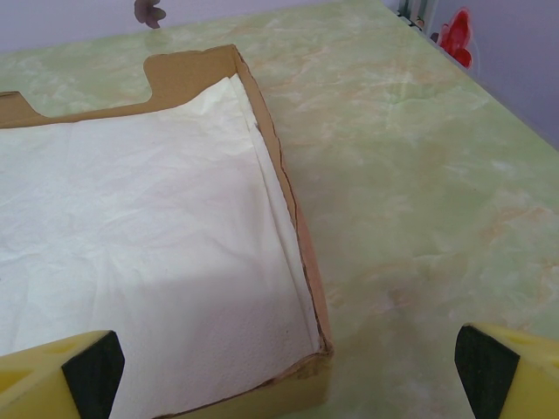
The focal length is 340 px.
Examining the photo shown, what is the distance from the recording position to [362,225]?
0.192 m

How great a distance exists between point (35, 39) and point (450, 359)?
0.472m

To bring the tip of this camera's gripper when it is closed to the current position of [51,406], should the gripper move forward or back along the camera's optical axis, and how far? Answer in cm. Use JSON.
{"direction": "back", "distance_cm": 2.5}

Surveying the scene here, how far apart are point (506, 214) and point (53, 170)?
269 millimetres

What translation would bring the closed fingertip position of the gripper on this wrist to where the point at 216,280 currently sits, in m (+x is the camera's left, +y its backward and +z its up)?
(0.031, -0.056, 0.006)

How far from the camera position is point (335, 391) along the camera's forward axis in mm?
140

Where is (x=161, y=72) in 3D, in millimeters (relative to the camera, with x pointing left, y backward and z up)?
(81, -227, 93)

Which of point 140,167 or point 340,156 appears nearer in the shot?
point 140,167

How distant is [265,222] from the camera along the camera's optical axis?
16.5 cm

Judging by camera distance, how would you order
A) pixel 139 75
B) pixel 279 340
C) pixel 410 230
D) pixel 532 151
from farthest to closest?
pixel 139 75 → pixel 532 151 → pixel 410 230 → pixel 279 340

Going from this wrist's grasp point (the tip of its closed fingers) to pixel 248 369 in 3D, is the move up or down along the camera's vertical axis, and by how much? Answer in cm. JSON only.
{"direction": "down", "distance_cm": 2.2}

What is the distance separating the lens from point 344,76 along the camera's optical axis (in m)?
0.295

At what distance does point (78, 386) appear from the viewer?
0.250ft

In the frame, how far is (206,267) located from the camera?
15.3cm

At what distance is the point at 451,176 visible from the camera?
0.213 meters

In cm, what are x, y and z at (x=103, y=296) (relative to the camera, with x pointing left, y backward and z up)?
(7.9, -14.9, -3.8)

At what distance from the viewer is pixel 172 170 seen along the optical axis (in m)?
0.197

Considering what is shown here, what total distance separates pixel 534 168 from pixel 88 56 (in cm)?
40.5

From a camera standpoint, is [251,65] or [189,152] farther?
[251,65]

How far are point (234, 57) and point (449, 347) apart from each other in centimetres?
21.0

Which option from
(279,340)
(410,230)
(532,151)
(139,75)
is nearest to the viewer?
(279,340)

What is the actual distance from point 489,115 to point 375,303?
18.2cm

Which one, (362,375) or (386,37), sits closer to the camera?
(362,375)

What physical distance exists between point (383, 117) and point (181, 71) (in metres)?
0.149

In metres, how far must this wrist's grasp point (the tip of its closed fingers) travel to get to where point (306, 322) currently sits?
0.038

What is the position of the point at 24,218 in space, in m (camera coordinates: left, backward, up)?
(0.138, -0.181, -0.005)

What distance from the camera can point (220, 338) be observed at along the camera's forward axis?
13.4 cm
